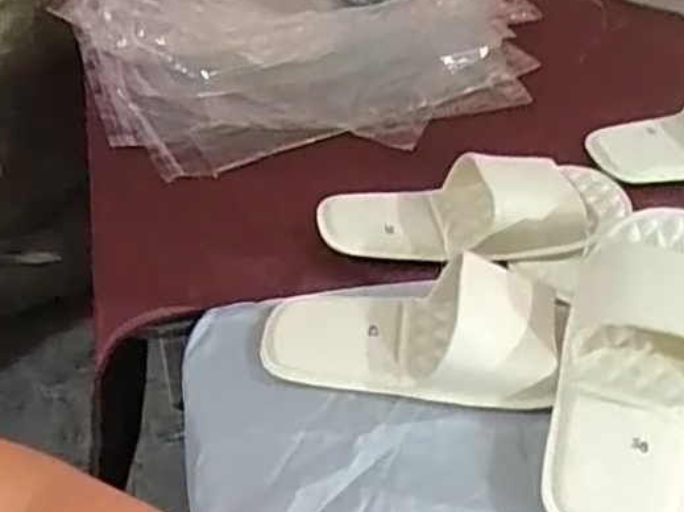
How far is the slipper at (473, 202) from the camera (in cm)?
63.5
